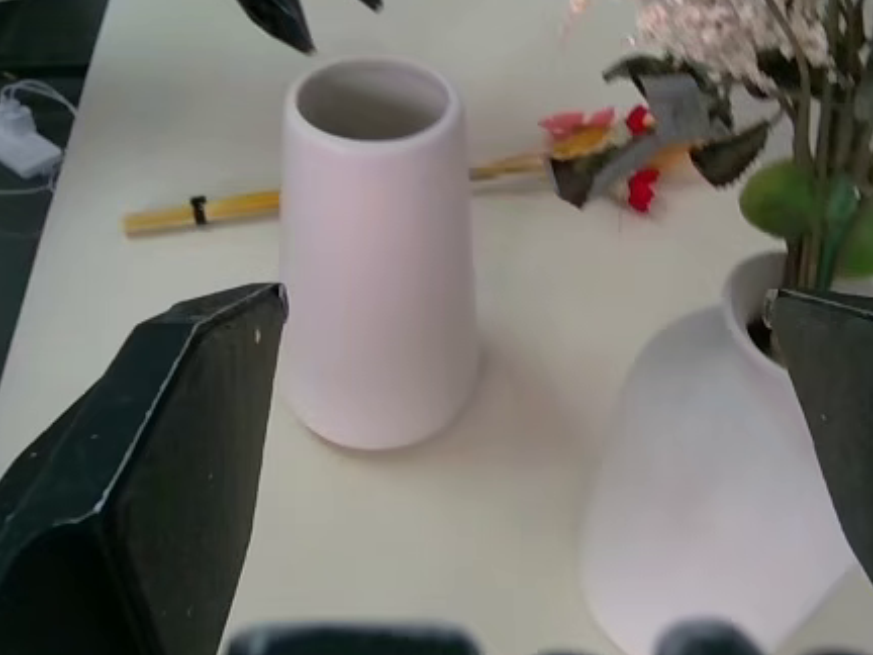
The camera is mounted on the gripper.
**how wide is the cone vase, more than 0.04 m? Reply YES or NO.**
YES.

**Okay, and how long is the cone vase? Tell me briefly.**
Around 0.146 m, longest side.

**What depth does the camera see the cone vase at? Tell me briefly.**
Depth: 0.252 m.

